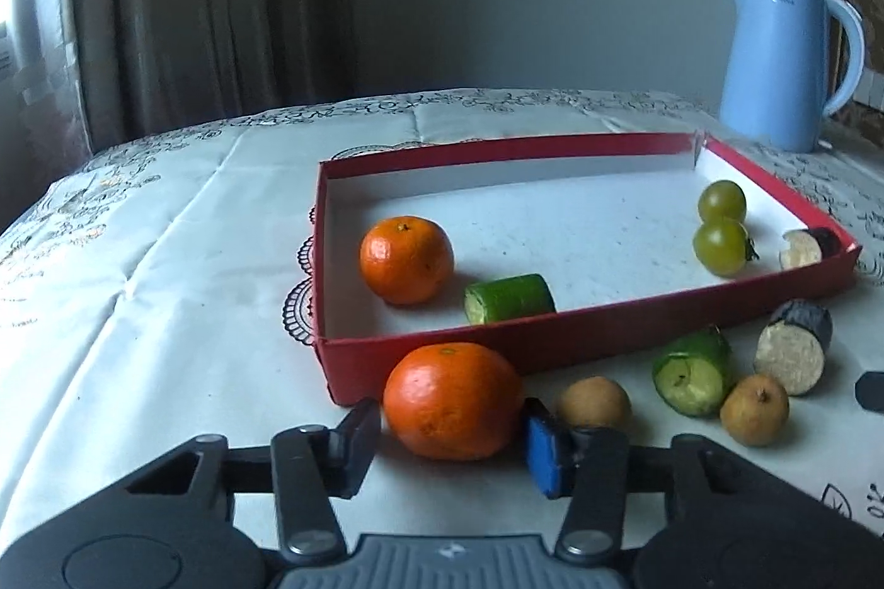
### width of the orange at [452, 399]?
Around 4.4 cm

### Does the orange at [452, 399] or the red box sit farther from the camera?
The red box

